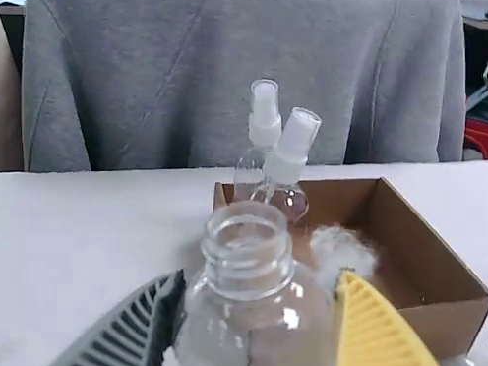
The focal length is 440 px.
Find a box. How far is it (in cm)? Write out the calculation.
Location: (421, 275)
Edges: (325, 180), (476, 336)
Apparent size = sqrt((476 - 325)**2 + (336 - 180)**2) = 217 px
Actual size ~ 16.5 cm
Distance from the camera = focal length * actual size / apparent size = 440 * 16.5 / 217 = 33.5 cm
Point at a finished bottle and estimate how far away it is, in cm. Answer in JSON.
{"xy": [279, 189], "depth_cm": 27.3}
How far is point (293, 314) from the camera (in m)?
0.11
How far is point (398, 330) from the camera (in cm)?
9.9
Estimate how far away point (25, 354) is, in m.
0.27
